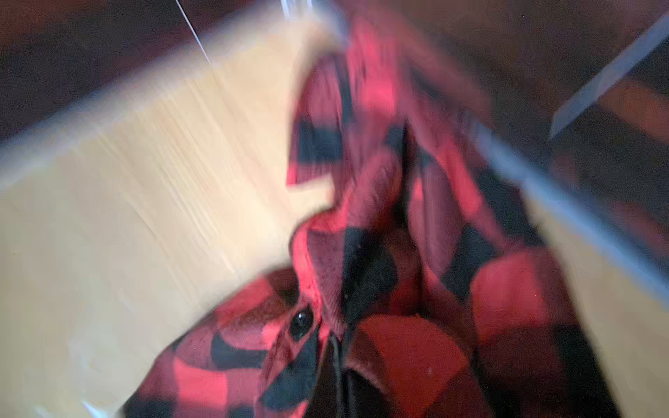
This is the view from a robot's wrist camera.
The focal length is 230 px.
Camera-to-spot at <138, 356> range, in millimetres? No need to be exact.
I'd estimate 211 mm.
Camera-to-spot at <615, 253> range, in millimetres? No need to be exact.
I'd estimate 237 mm.
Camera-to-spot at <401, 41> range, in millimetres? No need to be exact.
I'd estimate 301 mm.
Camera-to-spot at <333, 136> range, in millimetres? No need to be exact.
I'd estimate 283 mm.
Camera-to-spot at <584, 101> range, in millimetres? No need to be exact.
I'd estimate 194 mm.
